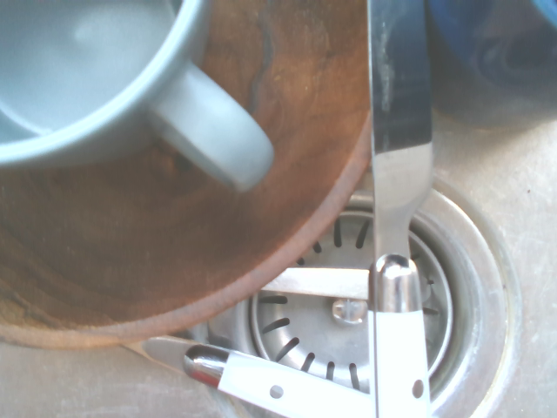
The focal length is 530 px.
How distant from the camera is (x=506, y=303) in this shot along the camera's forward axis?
0.609 feet

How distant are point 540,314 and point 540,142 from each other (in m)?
0.060

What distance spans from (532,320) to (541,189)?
0.046 meters

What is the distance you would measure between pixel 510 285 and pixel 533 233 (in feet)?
0.065

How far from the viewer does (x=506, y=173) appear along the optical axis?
18.7 centimetres

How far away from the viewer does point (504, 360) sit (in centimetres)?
18.5

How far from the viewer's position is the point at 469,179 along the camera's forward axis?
187mm

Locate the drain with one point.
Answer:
[326,336]

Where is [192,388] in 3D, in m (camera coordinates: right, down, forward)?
(-0.031, 0.066, 0.190)

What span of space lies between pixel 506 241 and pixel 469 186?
2.3 cm

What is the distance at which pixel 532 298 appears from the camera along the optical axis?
0.609ft

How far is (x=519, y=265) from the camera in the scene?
0.186 meters

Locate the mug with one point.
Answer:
(204, 123)

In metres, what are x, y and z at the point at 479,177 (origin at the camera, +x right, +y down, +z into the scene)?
(0.071, -0.009, 0.187)

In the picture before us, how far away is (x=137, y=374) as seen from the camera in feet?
0.623

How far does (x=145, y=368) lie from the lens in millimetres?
190
